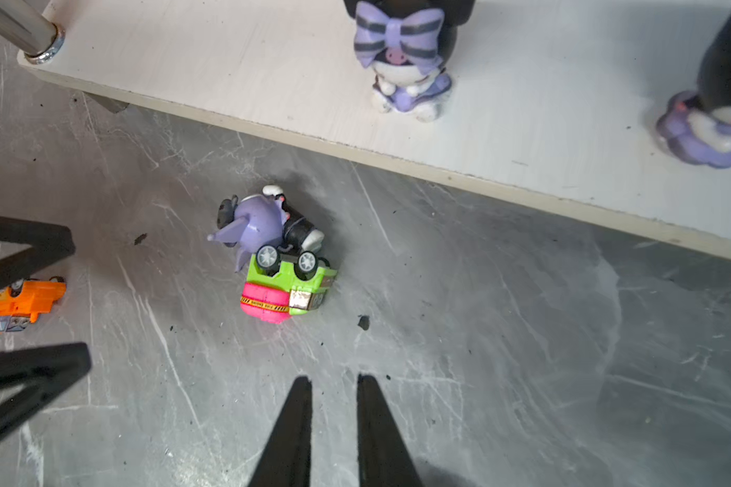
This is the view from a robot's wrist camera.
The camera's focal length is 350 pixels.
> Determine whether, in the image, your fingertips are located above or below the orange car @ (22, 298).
below
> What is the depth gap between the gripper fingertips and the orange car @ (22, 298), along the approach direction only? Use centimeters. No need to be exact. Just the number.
11
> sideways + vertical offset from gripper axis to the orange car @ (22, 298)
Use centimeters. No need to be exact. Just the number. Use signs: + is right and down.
-20, 7
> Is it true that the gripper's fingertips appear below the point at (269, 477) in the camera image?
no
